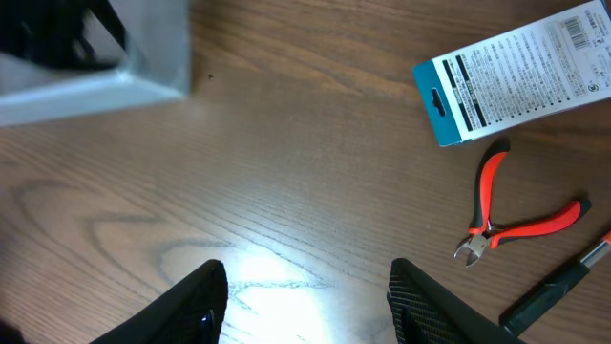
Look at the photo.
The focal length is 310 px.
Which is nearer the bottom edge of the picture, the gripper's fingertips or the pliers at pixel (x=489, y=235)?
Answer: The gripper's fingertips.
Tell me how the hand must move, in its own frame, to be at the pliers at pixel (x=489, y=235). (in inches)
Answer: right: 6.3 / down: 3.5 / forward: 5.8
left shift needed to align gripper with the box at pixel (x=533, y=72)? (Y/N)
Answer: N.
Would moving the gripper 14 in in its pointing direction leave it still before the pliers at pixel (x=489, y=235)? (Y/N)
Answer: N.
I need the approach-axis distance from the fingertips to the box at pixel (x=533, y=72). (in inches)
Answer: 7.3
